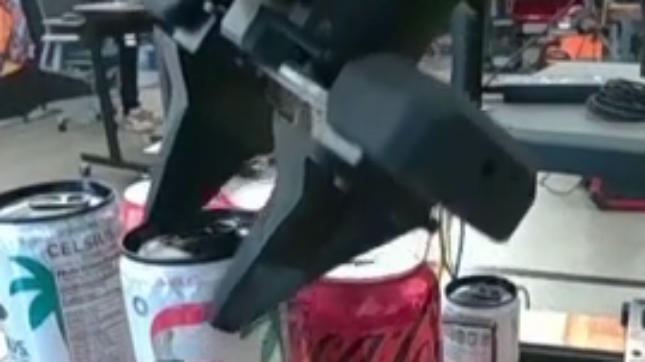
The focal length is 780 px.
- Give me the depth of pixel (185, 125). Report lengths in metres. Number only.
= 0.306
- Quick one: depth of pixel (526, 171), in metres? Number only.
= 0.217
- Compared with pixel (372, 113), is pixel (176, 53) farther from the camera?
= Yep.
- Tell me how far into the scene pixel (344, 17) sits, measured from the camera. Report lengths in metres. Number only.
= 0.251
